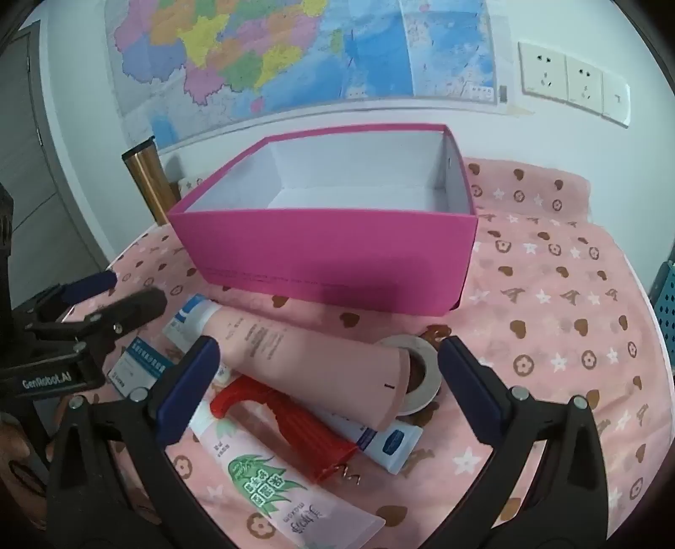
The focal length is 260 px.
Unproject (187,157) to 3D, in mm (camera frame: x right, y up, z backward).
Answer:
(-342, 265, -528)

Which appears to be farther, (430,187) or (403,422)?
(430,187)

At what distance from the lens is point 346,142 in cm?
36.6

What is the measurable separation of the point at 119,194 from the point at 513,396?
114.7cm

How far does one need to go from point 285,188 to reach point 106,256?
4.152 ft

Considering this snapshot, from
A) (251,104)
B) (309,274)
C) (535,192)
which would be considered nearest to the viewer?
(309,274)

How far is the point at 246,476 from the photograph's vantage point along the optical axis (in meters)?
0.107

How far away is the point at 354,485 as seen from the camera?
116 millimetres

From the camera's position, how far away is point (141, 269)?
363mm

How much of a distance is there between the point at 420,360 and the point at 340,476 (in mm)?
96

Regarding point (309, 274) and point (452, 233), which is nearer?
point (452, 233)

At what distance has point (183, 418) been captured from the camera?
2.68 inches

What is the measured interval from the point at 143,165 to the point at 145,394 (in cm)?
53.2

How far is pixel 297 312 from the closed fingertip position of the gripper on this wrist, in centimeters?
12.1

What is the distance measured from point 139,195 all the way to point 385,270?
2.902ft

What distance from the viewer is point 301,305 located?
0.253 m

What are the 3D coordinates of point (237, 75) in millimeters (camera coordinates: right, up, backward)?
(-170, 356, -366)

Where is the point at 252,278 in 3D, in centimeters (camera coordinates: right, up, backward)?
(-7.8, -1.2, -26.1)

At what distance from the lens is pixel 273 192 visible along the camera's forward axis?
433 mm

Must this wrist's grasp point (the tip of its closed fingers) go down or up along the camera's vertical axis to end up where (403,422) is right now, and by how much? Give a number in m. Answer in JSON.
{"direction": "down", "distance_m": 0.063}

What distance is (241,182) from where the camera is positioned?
34.9cm

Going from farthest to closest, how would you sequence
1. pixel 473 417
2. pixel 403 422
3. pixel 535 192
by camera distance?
pixel 535 192 → pixel 403 422 → pixel 473 417

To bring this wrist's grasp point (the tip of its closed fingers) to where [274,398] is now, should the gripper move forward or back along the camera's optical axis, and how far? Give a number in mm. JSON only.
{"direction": "forward", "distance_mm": 33}

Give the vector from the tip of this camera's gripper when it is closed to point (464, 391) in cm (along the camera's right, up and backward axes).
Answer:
(4.6, -0.7, 5.5)

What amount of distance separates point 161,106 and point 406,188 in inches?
23.40

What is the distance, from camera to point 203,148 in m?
0.500

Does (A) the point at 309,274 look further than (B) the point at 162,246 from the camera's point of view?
No
